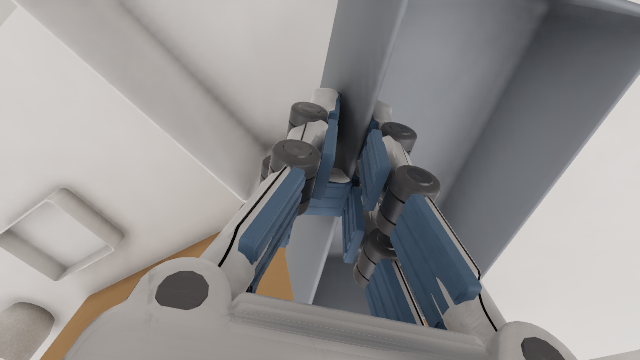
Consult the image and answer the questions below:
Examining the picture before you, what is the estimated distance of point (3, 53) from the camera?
438 millimetres

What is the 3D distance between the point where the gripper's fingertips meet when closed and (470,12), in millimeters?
116

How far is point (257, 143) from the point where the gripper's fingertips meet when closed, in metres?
0.346

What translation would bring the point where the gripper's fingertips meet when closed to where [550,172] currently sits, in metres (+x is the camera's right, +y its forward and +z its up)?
(0.123, 0.034, -0.007)

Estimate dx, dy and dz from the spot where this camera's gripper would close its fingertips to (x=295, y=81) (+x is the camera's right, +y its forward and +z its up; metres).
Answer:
(-0.043, 0.285, 0.123)

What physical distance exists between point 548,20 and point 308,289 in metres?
0.213

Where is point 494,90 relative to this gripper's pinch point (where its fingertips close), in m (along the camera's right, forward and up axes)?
(0.109, 0.067, 0.050)

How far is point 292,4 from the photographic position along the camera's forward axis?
38.2 centimetres

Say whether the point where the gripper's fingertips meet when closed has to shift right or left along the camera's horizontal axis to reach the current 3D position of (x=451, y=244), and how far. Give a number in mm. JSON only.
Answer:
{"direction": "right", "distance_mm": 22}

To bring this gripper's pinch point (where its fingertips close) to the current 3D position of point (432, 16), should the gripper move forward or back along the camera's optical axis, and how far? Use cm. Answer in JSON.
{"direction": "forward", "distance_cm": 2.7}

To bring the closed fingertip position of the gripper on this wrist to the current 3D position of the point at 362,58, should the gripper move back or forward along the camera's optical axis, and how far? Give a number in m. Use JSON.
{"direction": "back", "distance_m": 0.019}

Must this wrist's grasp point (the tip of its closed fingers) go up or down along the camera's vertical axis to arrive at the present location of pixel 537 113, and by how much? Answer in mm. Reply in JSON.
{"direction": "up", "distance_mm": 29}

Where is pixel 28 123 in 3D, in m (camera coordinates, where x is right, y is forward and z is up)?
(-0.457, 0.498, 0.089)

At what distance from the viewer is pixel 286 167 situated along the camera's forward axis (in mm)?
88

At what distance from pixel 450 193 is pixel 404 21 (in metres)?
0.143

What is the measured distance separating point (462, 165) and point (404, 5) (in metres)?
0.172

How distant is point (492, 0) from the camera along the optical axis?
0.178 metres

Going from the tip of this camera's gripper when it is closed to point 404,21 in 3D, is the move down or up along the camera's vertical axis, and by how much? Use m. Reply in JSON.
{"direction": "up", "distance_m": 0.075}

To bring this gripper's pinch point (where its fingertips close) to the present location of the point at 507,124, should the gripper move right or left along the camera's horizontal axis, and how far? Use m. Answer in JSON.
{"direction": "right", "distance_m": 0.114}

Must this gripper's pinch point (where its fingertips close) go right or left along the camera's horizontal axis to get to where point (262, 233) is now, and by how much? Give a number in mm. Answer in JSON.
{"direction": "left", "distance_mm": 21}
